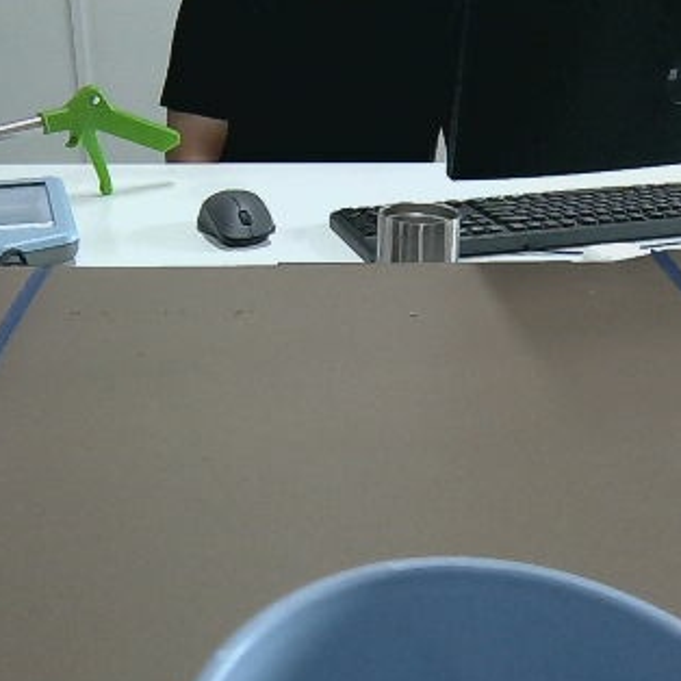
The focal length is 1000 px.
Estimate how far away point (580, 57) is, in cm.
69.3
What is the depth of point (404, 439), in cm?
44.4
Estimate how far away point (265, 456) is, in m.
0.43
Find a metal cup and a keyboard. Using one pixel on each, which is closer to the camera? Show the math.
Metal cup: pixel (410, 230), depth ≈ 68.1 cm
Keyboard: pixel (517, 222), depth ≈ 101.8 cm
Compare the depths: 68.1 < 101.8
Closer to the camera: metal cup
